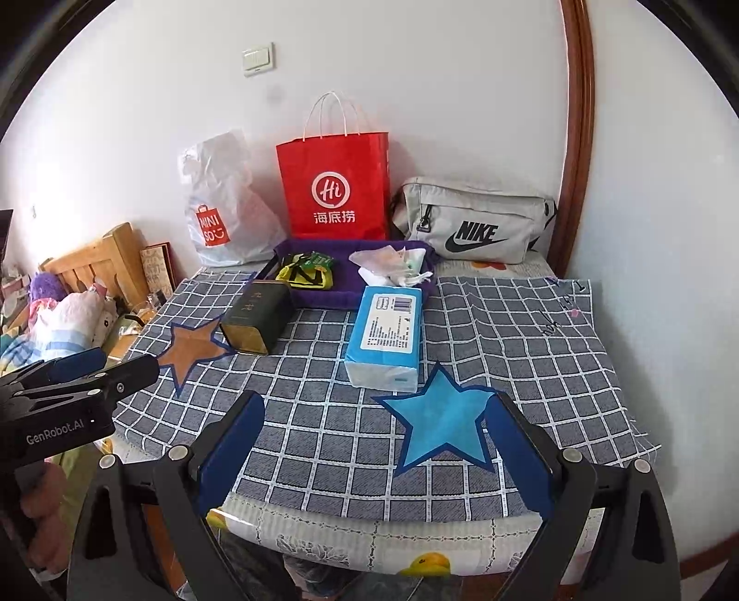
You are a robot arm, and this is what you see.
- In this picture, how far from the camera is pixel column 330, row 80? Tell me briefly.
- Looks like 50.0 centimeters.
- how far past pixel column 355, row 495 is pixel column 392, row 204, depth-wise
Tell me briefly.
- Roughly 40.0 centimeters farther from the camera.
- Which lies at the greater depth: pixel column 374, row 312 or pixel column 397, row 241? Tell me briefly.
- Pixel column 397, row 241, I'd say.
